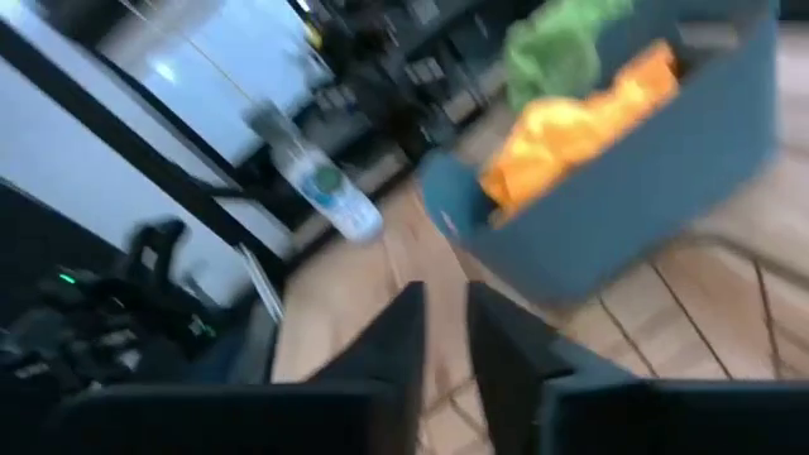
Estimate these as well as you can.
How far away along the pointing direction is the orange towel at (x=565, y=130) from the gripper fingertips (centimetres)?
24 cm

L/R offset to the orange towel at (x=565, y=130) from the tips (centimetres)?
11 cm right

